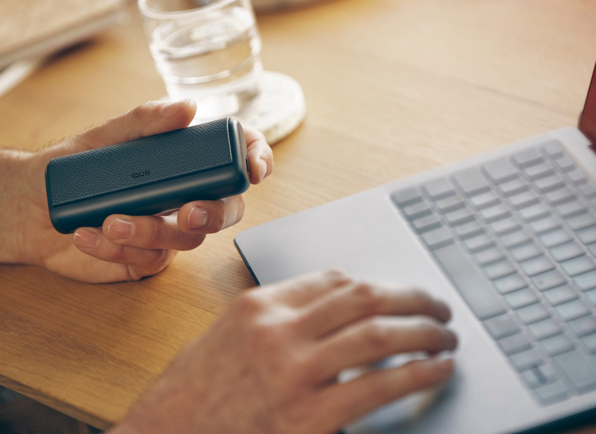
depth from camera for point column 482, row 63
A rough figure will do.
In camera coordinates, point column 482, row 63 has a depth of 68 centimeters.

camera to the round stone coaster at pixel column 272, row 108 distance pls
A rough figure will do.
The range from the camera to the round stone coaster at pixel column 272, row 108 is 66 centimeters.

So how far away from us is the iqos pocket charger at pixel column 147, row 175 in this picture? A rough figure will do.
The depth of the iqos pocket charger at pixel column 147, row 175 is 50 centimeters.

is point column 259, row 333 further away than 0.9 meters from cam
no

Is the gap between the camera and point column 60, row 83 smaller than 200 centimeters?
yes

